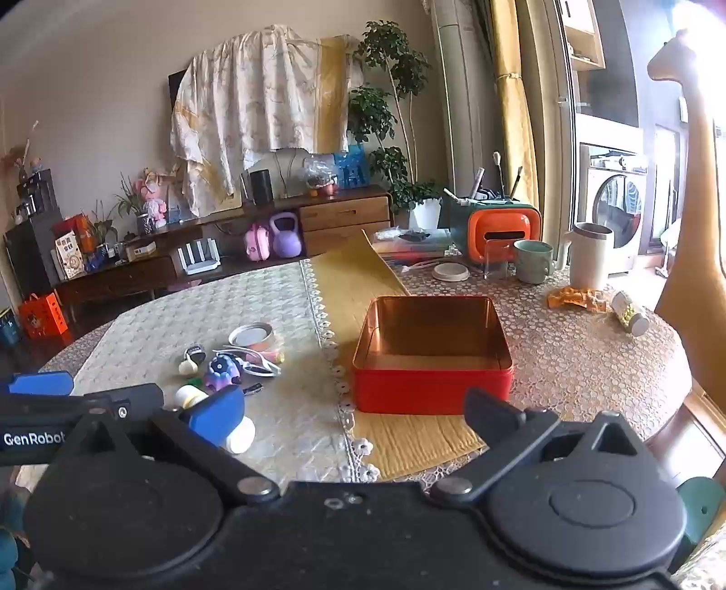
1. Order the surface at (x=251, y=194) and the purple-blue turtle toy at pixel (x=223, y=370) by distance to the camera: which is closest?
purple-blue turtle toy at pixel (x=223, y=370)
2. Order the red open tin box at pixel (x=431, y=386) and the surface at (x=629, y=196) by distance to the camera: which is closest?
red open tin box at pixel (x=431, y=386)
3. Order the tape roll at pixel (x=252, y=336) and the orange tissue holder at pixel (x=499, y=232) by distance to the camera: which is closest?
tape roll
4. Order the white jug at pixel (x=588, y=254) and the surface at (x=465, y=192) by distance to the camera: which is closest?
white jug at pixel (x=588, y=254)
5. Order the surface at (x=69, y=318) and the surface at (x=196, y=446) by distance to the camera: which is closest?
surface at (x=196, y=446)
6. Order the surface at (x=507, y=99) and the surface at (x=295, y=258) by distance to the camera: which is closest?
surface at (x=507, y=99)
7. The purple-blue turtle toy at pixel (x=223, y=370) and the white jug at pixel (x=588, y=254): distance? Answer in mm.
668
